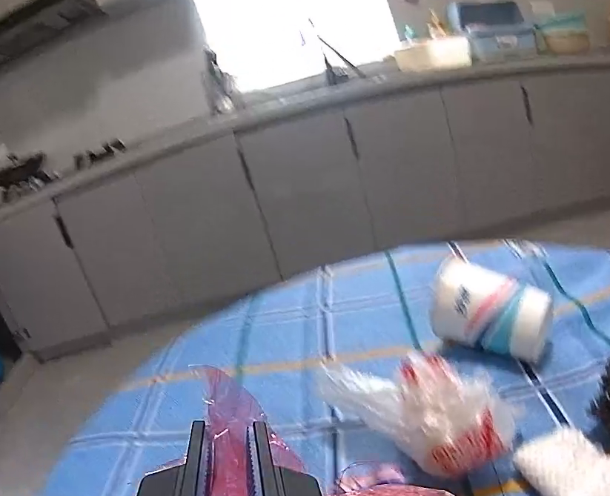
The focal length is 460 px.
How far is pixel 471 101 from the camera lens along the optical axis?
183.9cm

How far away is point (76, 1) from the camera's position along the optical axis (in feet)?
5.494

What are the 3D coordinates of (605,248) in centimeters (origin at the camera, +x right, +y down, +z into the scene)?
(135.4, -6.2, 173.5)

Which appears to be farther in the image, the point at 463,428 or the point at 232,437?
the point at 463,428

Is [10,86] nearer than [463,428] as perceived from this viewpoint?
No

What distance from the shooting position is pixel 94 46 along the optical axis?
2.109 meters

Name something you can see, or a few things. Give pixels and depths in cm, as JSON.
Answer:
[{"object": "pink plastic wrapper", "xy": [230, 430], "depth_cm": 11.6}]

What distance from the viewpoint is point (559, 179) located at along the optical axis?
1.994m

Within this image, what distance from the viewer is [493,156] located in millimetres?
1926

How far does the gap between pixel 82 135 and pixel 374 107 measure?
1517 mm

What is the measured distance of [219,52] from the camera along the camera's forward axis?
221.9cm

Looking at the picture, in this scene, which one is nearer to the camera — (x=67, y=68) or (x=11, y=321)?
(x=11, y=321)

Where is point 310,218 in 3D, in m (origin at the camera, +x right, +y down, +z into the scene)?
(0.023, -0.125, 1.926)

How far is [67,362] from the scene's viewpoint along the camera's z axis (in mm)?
1924

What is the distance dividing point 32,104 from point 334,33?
5.501 ft

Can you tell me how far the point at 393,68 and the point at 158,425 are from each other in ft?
7.396

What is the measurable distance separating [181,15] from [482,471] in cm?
243.5

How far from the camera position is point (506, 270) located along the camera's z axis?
1.478 ft
